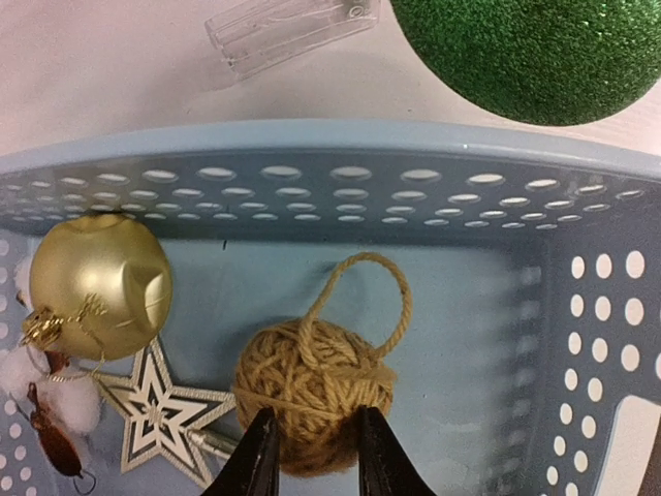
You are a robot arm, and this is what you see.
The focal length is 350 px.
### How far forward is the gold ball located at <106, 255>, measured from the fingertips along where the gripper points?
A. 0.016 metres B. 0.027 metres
B

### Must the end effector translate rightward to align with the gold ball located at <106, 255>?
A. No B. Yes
A

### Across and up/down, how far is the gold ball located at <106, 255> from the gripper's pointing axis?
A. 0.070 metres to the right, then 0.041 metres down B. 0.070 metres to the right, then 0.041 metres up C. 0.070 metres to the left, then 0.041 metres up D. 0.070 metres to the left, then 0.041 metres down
C

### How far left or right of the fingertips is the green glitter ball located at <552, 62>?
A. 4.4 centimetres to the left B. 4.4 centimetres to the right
B

